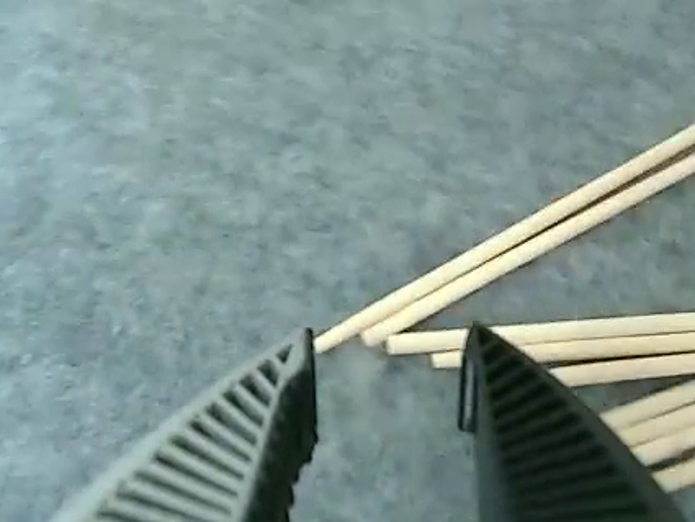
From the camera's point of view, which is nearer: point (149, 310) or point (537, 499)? point (537, 499)
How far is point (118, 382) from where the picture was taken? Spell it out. two hundred three millimetres
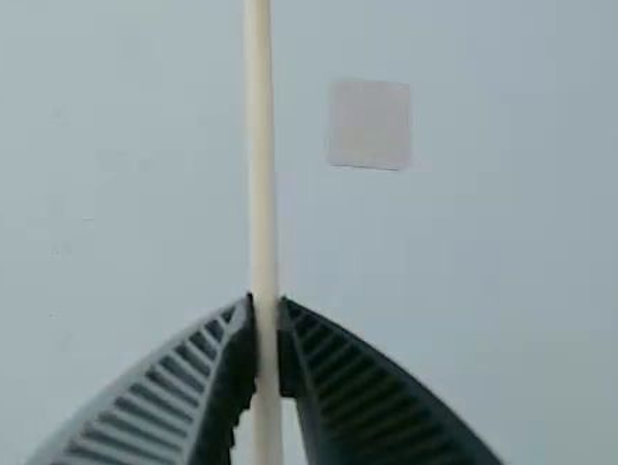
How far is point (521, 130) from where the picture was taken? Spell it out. four hundred forty-eight millimetres
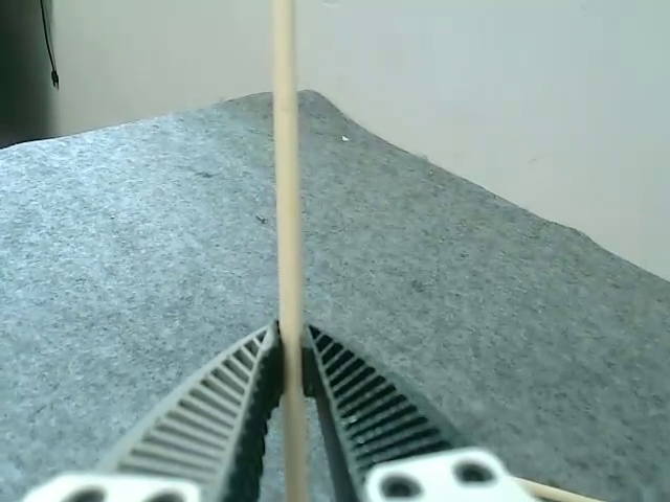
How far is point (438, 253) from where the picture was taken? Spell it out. three hundred twenty-five millimetres
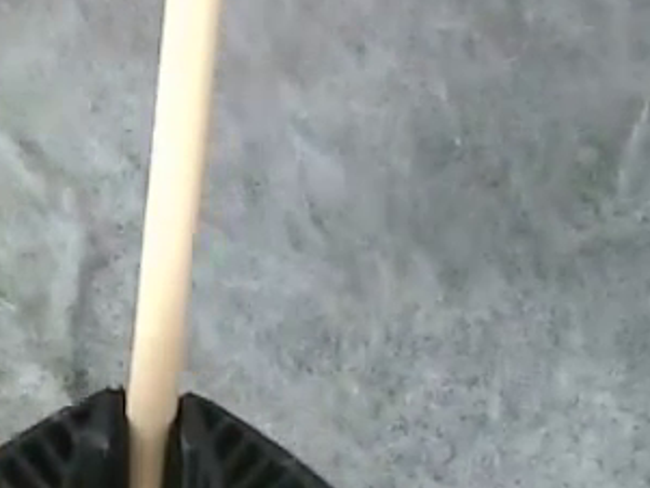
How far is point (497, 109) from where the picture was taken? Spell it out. two hundred four millimetres
